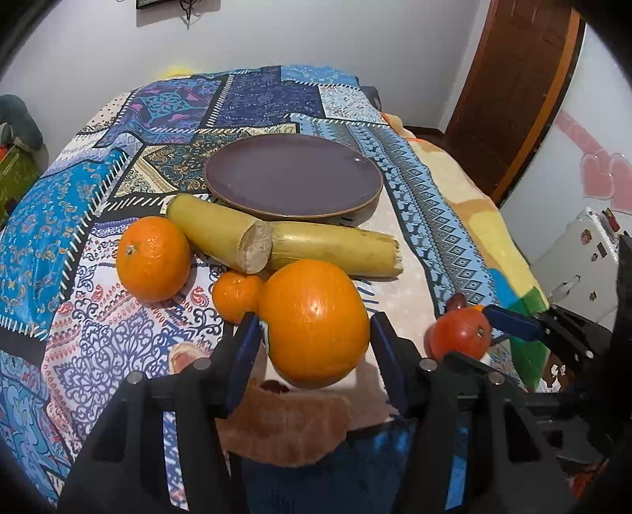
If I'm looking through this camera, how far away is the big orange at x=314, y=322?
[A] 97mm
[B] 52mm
[A]

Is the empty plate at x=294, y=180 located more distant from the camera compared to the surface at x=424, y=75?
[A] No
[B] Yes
[A]

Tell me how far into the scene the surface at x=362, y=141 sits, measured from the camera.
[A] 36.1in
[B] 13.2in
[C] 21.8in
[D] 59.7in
[B]

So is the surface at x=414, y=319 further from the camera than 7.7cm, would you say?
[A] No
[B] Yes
[B]

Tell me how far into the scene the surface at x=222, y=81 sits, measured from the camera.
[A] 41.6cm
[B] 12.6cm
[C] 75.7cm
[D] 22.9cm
[A]

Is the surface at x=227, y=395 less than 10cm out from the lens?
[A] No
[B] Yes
[B]

